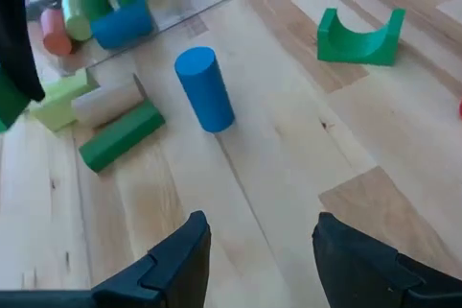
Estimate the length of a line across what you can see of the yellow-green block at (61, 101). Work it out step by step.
Actual size ~ 6.6 cm
Edges: (45, 124), (87, 69)
Size in pixels = sqrt((87 - 45)**2 + (124 - 69)**2) = 69 px
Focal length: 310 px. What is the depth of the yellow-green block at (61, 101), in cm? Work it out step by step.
Depth = focal length * actual size / size in pixels = 310 * 6.6 / 69 = 29.7 cm
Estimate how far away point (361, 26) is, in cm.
27.5
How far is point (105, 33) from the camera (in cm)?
33.0
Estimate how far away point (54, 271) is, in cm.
22.4
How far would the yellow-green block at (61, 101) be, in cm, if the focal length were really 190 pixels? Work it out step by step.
Depth = focal length * actual size / size in pixels = 190 * 6.6 / 69 = 18.2 cm
